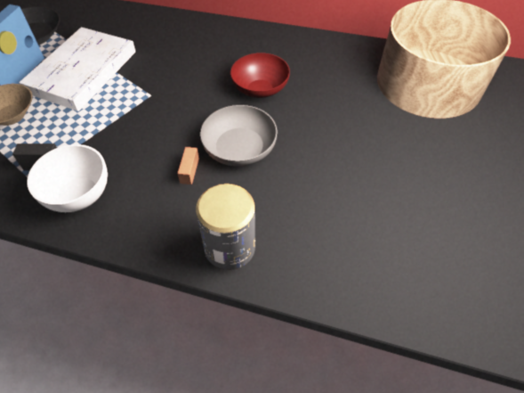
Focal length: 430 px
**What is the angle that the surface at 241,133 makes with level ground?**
0°

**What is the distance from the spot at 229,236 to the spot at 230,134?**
27.8 cm

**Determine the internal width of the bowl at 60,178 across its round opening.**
11.1 cm

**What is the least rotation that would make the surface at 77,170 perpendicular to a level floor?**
46°

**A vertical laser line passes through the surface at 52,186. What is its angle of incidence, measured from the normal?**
46°

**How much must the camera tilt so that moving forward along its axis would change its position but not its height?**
54°

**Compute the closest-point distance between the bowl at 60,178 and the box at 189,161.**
10.9 cm

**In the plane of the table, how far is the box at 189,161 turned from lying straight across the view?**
83°

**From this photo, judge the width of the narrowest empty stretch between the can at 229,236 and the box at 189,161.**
9.7 cm

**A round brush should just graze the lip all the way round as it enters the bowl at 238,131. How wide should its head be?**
12.4 cm

